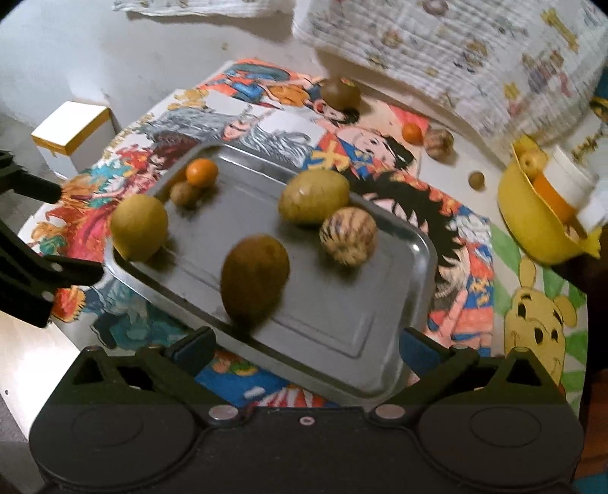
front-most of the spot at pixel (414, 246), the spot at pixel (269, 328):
the spot at pixel (269, 328)
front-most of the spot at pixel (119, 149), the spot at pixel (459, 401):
the spot at pixel (459, 401)
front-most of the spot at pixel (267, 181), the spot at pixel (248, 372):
the spot at pixel (248, 372)
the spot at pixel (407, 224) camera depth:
0.299 m
